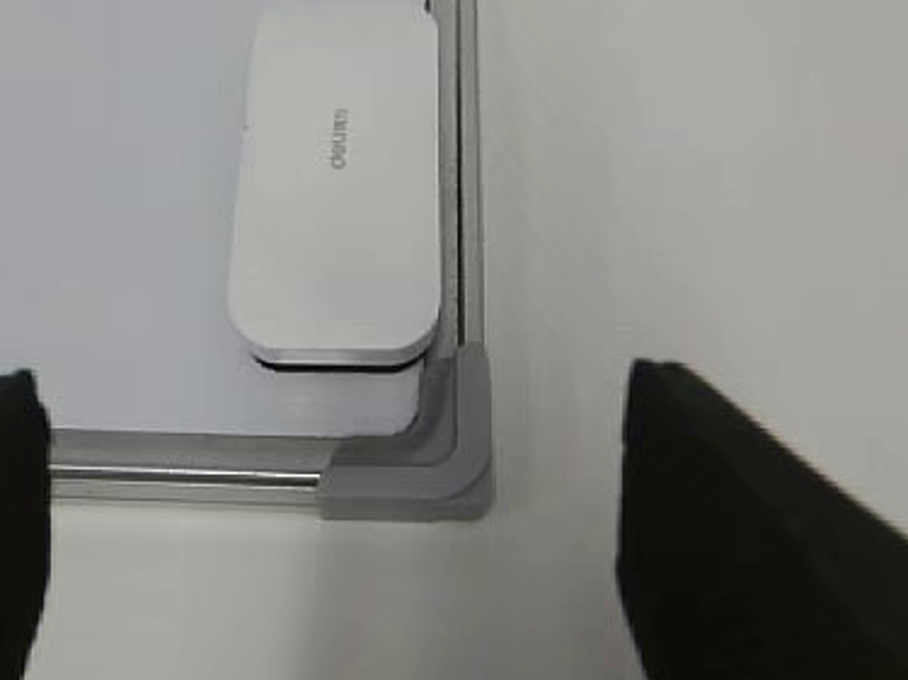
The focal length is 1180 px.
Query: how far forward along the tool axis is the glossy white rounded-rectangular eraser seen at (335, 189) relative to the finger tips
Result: 10.3 in
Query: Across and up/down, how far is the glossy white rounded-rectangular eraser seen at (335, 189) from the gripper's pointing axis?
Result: 0.3 in right, then 3.5 in down
